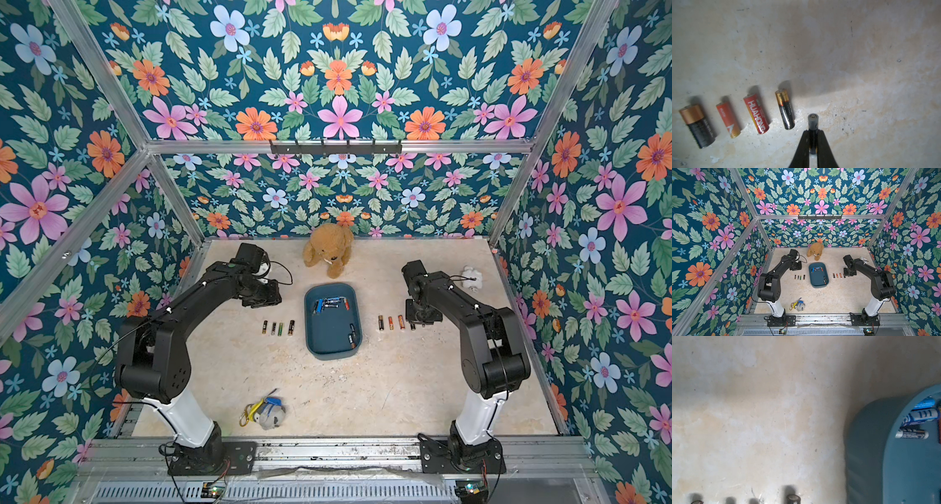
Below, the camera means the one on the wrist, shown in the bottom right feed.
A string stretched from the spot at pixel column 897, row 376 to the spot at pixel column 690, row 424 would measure 8.1 in.
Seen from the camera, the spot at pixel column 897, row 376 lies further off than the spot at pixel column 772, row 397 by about 1.8 in.
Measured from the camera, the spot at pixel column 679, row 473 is 5.9 in away.
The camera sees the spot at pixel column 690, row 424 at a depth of 5.9 in.
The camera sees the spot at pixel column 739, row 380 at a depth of 6.4 in.
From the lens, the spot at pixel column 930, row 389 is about 5.8 in away.
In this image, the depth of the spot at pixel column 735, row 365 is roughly 6.3 in.
